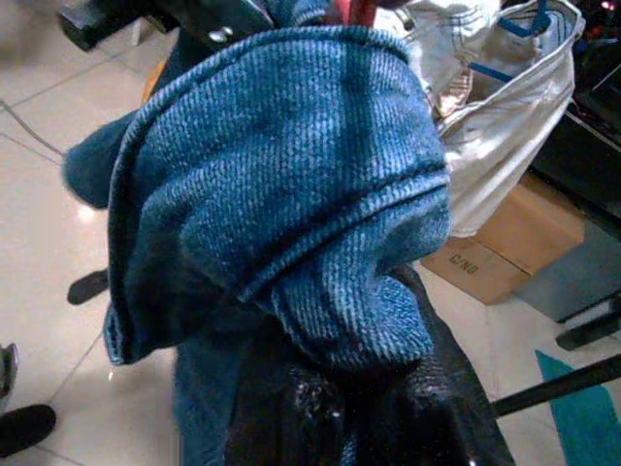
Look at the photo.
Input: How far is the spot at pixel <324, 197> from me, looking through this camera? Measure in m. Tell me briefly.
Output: 0.063 m or so.
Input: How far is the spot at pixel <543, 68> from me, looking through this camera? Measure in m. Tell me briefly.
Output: 0.434 m or so.
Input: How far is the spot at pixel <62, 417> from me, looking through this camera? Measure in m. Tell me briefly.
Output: 0.710 m or so.
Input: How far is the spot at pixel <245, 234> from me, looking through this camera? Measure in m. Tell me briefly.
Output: 0.064 m or so.
